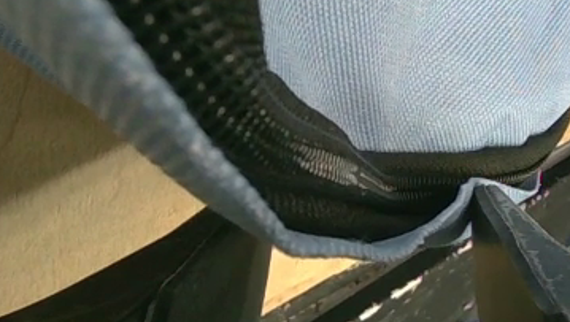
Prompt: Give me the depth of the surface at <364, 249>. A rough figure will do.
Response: Roughly 125 millimeters from the viewpoint.

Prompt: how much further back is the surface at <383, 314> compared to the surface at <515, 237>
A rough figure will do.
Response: 186 millimeters farther.

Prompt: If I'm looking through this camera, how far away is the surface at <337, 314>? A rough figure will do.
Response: 267 millimeters from the camera.

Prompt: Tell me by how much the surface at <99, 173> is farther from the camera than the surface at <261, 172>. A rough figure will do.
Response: The surface at <99, 173> is 67 millimeters farther back.

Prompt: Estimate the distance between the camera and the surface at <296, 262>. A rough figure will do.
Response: About 234 millimeters.

